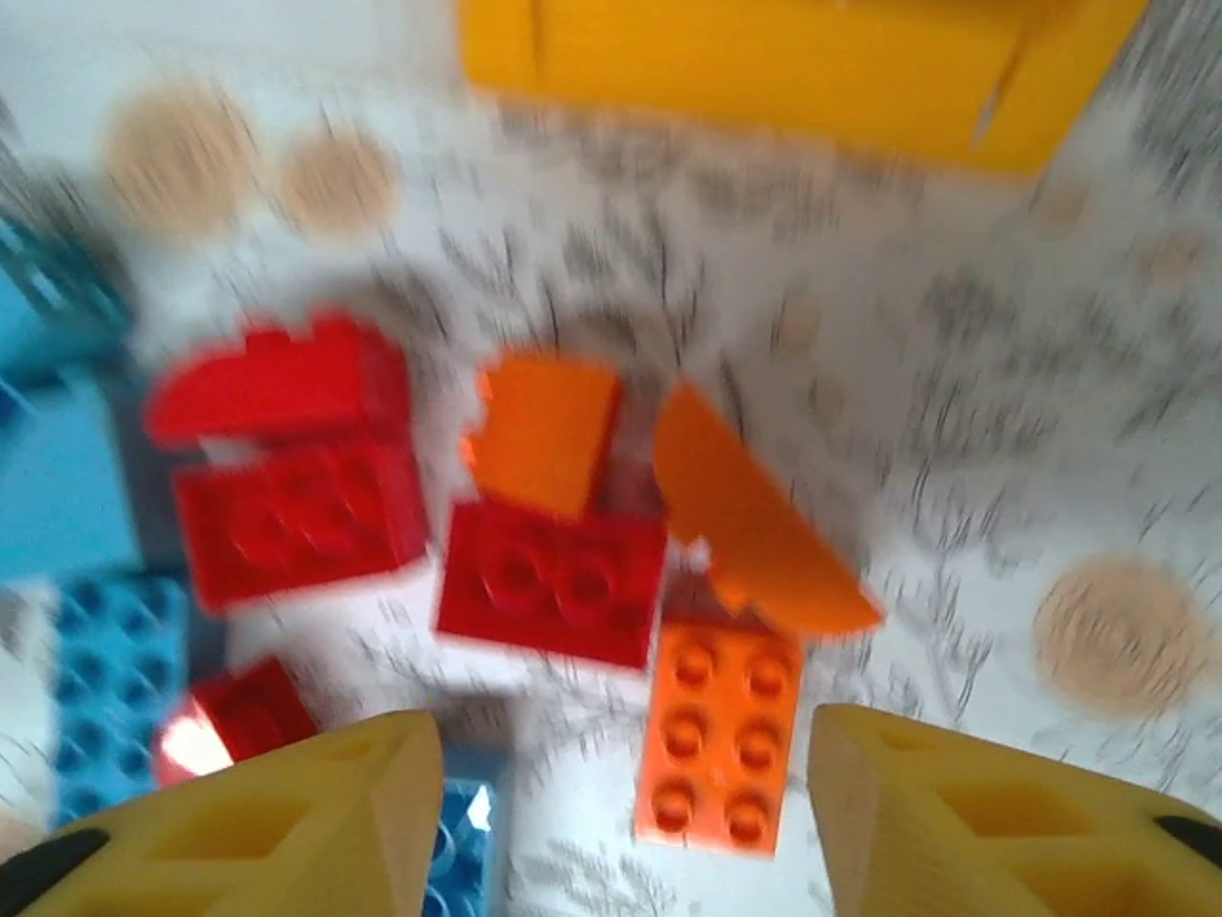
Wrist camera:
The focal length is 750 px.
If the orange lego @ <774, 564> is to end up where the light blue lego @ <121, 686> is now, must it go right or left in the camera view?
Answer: left
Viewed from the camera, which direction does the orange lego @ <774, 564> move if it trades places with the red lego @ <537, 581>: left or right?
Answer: left
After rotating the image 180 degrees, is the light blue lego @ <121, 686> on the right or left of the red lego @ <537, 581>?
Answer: right
